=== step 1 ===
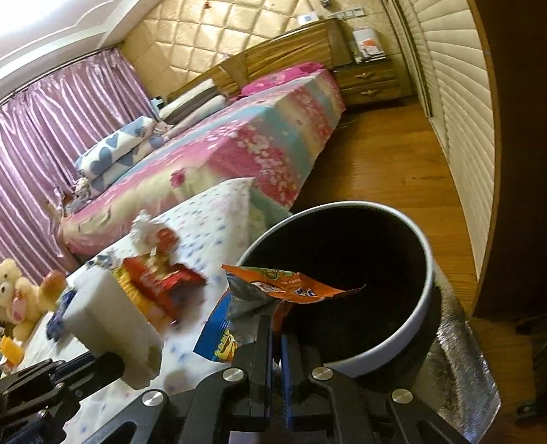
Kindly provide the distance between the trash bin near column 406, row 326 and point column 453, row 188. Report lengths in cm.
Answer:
102.7 cm.
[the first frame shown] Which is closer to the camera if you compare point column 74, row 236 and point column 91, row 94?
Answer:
Point column 74, row 236.
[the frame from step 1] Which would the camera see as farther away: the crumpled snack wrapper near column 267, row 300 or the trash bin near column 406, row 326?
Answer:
The trash bin.
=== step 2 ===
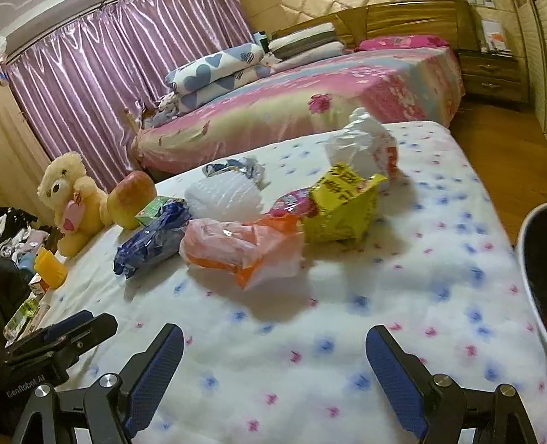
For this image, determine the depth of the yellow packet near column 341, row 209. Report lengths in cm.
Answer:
15.3 cm.
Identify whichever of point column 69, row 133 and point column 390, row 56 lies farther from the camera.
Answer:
Point column 69, row 133.
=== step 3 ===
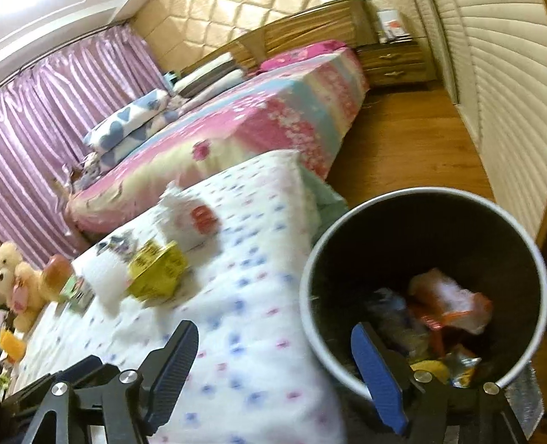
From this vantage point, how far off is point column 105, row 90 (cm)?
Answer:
223.5 cm.
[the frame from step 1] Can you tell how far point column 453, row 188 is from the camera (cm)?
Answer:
90.9 cm.
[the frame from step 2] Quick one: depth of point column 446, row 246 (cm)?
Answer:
14.8 cm.
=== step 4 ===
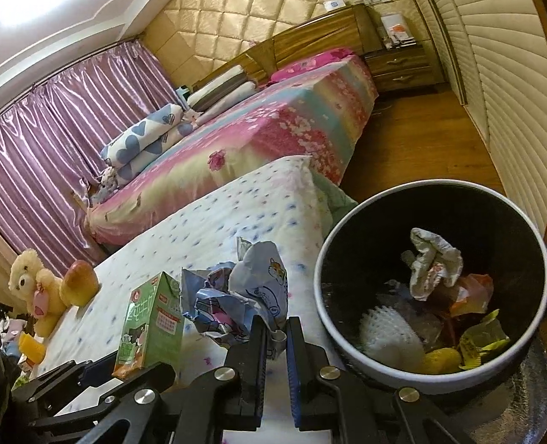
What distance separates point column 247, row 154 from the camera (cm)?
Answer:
69.4 cm.
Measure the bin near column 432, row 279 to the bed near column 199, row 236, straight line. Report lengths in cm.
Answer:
29.0 cm.
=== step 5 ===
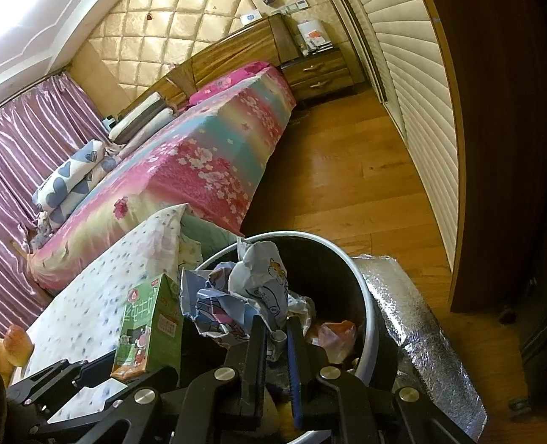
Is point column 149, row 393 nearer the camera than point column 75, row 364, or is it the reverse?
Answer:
Point column 149, row 393.
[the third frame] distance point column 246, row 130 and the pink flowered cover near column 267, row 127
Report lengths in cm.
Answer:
8.3 cm.
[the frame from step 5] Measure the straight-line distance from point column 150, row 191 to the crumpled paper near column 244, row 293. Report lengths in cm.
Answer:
65.2 cm.
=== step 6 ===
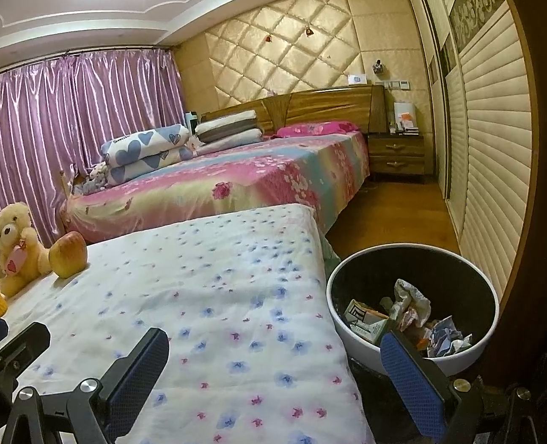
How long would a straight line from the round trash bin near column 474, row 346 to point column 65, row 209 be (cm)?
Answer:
250.4 cm.
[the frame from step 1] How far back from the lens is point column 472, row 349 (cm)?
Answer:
28.8 cm.
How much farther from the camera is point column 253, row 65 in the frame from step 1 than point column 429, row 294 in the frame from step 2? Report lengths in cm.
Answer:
216.2 cm.
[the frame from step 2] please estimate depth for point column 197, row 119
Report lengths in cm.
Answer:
115.3 cm.
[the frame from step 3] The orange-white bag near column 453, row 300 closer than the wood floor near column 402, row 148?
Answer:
Yes.
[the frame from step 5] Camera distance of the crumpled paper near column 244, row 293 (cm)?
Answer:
11.7 cm.
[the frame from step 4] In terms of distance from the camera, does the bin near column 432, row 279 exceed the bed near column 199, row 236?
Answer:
No.
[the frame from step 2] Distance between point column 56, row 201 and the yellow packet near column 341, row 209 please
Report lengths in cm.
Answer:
56.5 cm.
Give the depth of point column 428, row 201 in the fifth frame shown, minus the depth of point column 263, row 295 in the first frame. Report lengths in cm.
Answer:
67.5 cm.
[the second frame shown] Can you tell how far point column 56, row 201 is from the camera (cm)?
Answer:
41.5 cm.
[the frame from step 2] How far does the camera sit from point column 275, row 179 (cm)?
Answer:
31.2 cm.
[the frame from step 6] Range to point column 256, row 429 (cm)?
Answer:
12.2 cm.
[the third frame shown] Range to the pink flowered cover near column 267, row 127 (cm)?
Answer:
74.1 cm.
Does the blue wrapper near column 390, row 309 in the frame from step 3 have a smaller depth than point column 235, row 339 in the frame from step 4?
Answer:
No.
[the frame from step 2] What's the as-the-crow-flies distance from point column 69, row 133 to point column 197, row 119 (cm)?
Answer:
164.4 cm.
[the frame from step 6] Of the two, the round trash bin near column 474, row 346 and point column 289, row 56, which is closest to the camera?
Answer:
The round trash bin near column 474, row 346.
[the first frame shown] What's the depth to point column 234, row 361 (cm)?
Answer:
8.8 cm.
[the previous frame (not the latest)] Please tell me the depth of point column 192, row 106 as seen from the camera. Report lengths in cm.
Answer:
200.0 cm.
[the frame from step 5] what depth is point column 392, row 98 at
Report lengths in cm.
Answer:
115.8 cm.
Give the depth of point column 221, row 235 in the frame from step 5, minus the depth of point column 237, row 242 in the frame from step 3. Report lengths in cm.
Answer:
24.1 cm.
